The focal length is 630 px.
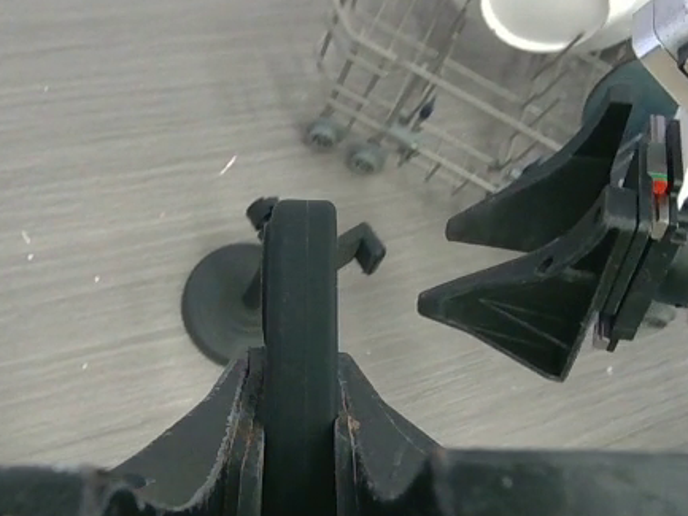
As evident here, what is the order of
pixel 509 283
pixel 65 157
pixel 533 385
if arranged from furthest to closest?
pixel 533 385 → pixel 65 157 → pixel 509 283

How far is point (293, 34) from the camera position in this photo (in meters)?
0.654

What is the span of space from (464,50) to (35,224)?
0.487 meters

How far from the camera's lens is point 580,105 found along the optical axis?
72.8cm

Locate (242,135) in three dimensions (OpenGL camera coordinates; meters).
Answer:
(-0.097, 0.116, -0.593)

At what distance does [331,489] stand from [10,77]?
0.571 metres

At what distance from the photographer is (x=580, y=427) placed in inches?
23.25

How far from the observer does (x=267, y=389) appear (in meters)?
0.103

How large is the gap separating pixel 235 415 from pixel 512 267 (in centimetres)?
21.9

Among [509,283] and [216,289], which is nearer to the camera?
[509,283]

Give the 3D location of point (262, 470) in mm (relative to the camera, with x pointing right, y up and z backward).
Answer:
(-13, -34, -98)

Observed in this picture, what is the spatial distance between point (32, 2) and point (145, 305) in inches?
12.42

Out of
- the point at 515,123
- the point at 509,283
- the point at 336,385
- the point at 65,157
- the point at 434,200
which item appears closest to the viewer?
the point at 336,385

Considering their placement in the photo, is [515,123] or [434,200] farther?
[515,123]

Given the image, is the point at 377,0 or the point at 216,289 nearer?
the point at 216,289

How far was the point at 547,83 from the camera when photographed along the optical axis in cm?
72.9

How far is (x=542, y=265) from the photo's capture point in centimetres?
28.0

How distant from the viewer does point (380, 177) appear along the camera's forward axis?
623 millimetres

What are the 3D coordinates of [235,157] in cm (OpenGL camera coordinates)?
(-10.1, 9.3, -58.3)

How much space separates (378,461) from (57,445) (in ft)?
1.470

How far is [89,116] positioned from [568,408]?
20.38 inches

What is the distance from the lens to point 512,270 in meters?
0.291

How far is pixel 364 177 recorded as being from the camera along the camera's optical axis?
617 mm
